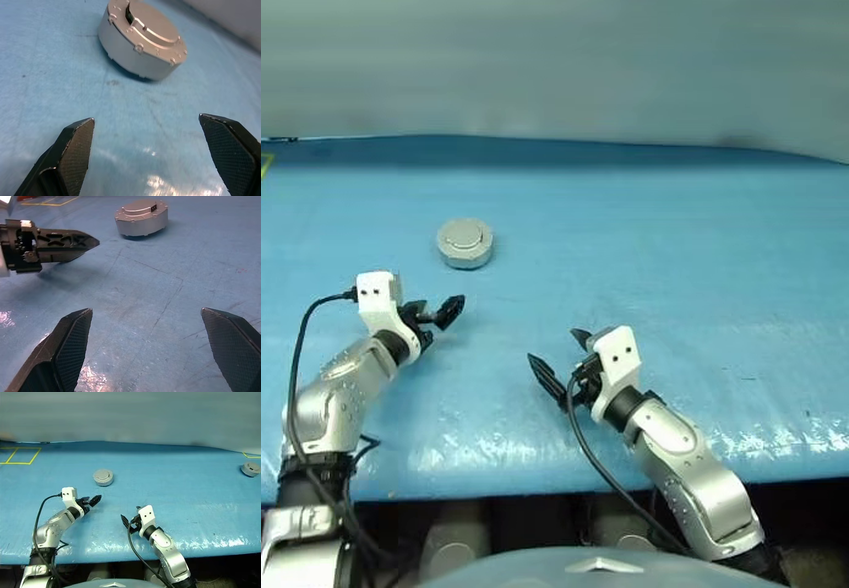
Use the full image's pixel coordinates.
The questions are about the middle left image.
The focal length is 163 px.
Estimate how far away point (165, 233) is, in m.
0.290
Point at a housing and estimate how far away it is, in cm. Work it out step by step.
Location: (142, 217)
Edge pixels: (115, 219), (167, 215)
Size in pixels = sqrt((167 - 115)^2 + (219 - 215)^2) = 52 px
Physical size ≈ 9.0 cm
Distance from the camera = focal length * physical size / size in pixels = 163 * 9.0 / 52 = 28.2 cm
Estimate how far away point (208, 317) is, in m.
0.095
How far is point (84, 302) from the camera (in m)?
0.192
